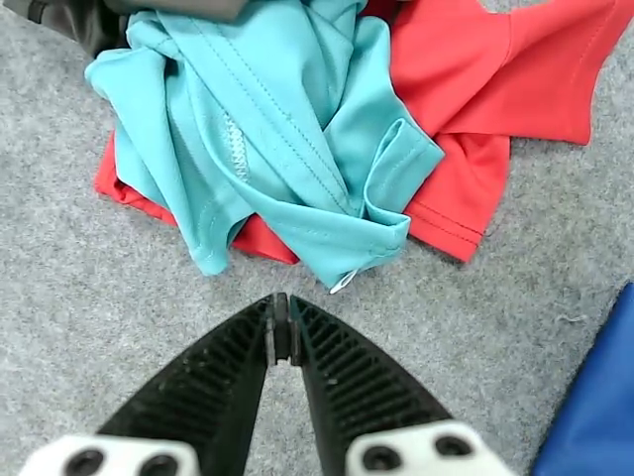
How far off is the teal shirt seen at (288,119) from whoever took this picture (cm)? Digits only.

18.3

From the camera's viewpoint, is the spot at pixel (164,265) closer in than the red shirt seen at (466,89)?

No

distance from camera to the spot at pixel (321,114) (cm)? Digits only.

19.5

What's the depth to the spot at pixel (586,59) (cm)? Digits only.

22.9

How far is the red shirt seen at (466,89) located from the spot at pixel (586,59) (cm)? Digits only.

7.2

